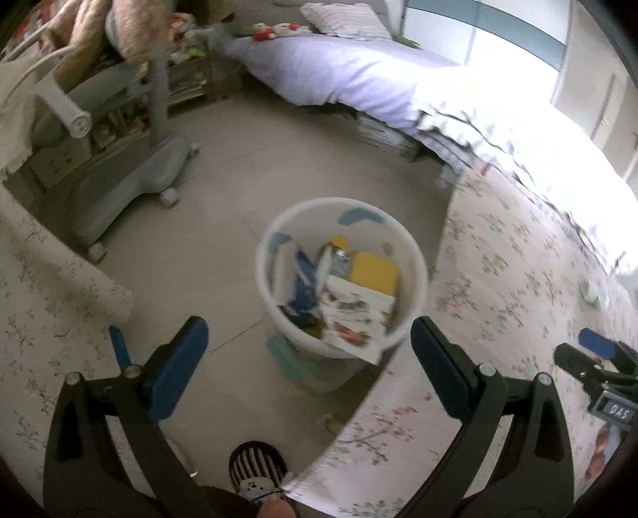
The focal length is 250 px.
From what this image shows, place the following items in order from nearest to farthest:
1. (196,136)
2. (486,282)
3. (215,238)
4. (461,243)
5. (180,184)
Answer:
(486,282) → (461,243) → (215,238) → (180,184) → (196,136)

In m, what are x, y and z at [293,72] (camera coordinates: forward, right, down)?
(0.827, -0.066, -0.745)

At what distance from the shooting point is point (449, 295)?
0.742 feet

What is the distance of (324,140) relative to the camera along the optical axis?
95.6 centimetres

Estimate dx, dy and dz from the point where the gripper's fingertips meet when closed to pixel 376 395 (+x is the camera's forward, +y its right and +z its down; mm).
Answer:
(55, 60, 95)

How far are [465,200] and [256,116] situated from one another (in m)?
1.106

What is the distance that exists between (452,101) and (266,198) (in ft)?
1.936

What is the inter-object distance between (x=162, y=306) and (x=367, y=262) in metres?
0.506

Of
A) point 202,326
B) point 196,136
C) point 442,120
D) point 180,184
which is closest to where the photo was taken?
point 202,326

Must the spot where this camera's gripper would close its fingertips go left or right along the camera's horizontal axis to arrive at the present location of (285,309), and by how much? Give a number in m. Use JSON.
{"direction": "left", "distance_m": 0.023}

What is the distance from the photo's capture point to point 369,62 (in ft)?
1.938

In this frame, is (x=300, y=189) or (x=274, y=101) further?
(x=274, y=101)

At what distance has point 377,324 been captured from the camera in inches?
8.56

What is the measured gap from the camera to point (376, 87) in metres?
0.602

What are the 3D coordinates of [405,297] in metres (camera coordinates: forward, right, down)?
(0.267, 0.111, 0.055)

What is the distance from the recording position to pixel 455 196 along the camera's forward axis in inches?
12.93

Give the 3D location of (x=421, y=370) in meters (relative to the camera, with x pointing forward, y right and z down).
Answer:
(0.184, 0.100, 0.107)

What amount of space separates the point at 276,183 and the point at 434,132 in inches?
20.04

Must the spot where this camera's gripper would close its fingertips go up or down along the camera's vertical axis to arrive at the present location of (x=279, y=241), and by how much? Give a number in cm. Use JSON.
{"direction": "up", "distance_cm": 4.6}

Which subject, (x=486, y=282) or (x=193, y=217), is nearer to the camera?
(x=486, y=282)

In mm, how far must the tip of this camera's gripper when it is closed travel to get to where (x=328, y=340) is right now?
81

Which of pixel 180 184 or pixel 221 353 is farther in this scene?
pixel 180 184

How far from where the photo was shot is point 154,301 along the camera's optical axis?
52.7cm

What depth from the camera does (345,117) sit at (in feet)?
3.438

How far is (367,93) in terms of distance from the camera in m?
0.632

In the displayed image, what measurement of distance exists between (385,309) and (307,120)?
1.074 meters

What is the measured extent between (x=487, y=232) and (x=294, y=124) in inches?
38.92
